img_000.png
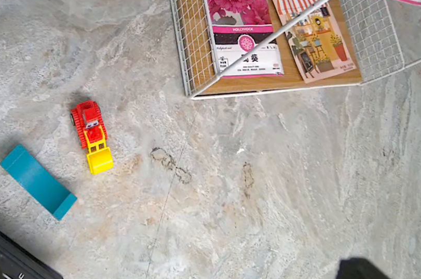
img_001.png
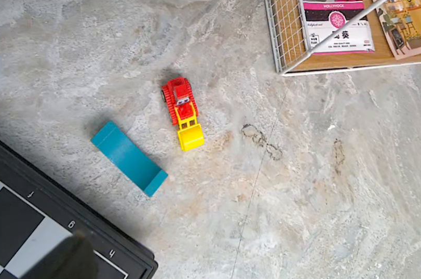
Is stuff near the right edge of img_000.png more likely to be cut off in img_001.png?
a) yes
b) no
a)
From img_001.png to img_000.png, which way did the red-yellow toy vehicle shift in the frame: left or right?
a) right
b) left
b)
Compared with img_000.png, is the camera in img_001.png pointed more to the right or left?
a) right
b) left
b)
